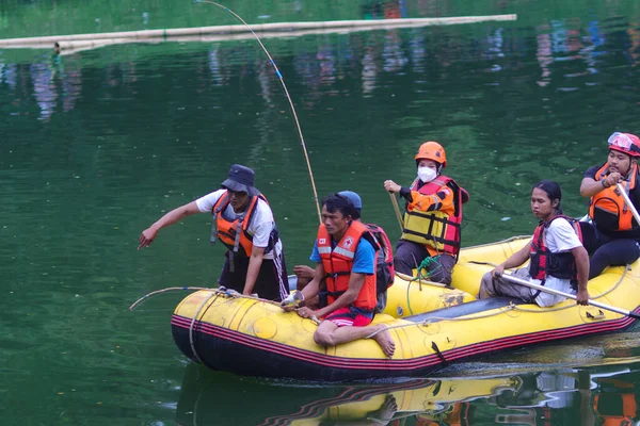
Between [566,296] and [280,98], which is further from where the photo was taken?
[280,98]

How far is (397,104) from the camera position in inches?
1271

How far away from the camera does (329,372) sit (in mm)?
12930

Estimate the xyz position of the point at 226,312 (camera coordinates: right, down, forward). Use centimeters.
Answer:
(-62, 67, 1307)

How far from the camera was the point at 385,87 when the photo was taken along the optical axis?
1385 inches

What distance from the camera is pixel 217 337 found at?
42.6ft

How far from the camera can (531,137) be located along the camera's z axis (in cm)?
2705

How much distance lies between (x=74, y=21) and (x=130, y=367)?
44674 millimetres

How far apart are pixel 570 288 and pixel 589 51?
86.1ft

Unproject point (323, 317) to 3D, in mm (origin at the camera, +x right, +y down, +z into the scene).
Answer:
(25, 713, 13258)

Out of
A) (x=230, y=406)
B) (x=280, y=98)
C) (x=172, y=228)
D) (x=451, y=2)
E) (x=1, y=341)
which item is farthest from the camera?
(x=451, y=2)

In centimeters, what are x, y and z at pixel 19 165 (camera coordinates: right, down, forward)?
(-412, -65, 2681)

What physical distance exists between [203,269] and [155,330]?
106 inches

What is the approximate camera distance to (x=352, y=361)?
13.0 meters

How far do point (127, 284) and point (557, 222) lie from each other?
522 cm

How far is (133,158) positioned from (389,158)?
3750 millimetres

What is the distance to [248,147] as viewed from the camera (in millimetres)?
27891

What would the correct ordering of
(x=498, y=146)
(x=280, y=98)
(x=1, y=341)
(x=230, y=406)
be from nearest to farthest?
(x=230, y=406) → (x=1, y=341) → (x=498, y=146) → (x=280, y=98)

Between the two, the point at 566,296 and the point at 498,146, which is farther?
the point at 498,146

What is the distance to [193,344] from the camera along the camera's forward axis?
43.1 feet

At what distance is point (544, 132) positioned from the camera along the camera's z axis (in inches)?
1083

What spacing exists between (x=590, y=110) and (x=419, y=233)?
14283 millimetres
